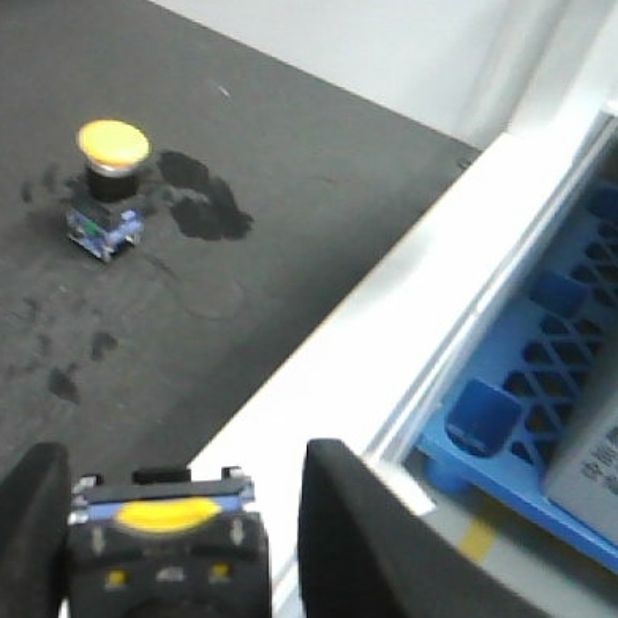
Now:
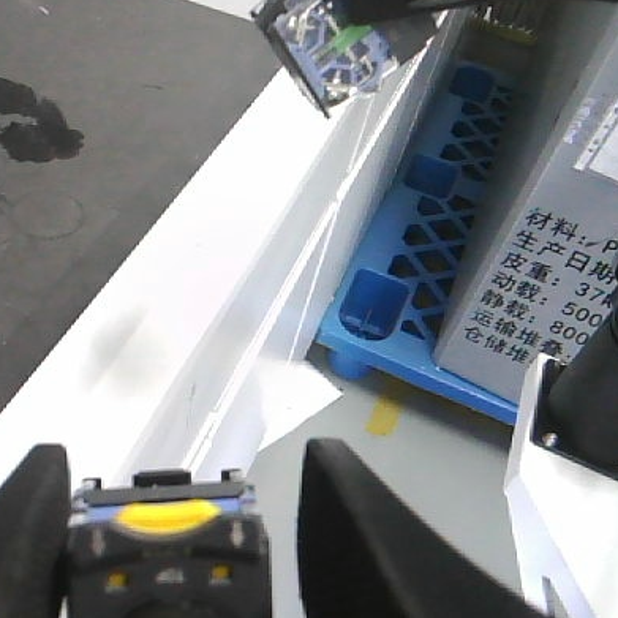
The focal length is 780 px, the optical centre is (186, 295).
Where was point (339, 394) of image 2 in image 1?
[431, 506]
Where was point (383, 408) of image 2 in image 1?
[477, 530]
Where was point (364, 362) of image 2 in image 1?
[464, 478]
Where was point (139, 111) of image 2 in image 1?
[307, 202]
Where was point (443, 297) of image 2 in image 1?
[559, 425]
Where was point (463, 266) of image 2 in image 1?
[587, 395]
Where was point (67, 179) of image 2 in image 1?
[232, 261]
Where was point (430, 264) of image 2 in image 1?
[549, 387]
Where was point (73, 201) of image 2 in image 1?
[237, 285]
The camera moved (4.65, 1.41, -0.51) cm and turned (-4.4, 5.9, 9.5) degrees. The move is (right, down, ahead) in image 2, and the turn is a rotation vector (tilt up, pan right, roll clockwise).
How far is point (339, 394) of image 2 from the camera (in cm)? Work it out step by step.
Same point in image 1: (431, 506)
Lens distortion: small
Corrected for the turn = (431, 506) rotated by (4.4, -5.9, -9.5) degrees = (367, 404)
Disparity in x = 367 - 339 = 28 px
Pixels from centre = 367 - 186 = 181 px
Depth = (focal length * move right - pixels from centre * move ahead) / disparity = (780 * 4.65 - 181 * (-0.51)) / 28 = (3627 - (-92.31)) / 28 = 3719.31 / 28 = 132.8 cm
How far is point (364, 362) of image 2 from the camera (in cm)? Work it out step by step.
Same point in image 1: (464, 478)
Lens distortion: small
Corrected for the turn = (464, 478) rotated by (4.4, -5.9, -9.5) degrees = (394, 372)
Disparity in x = 394 - 364 = 30 px
Pixels from centre = 394 - 186 = 208 px
Depth = (focal length * move right - pixels from centre * move ahead) / disparity = (780 * 4.65 - 208 * (-0.51)) / 30 = (3627 - (-106.08)) / 30 = 3733.08 / 30 = 124.4 cm
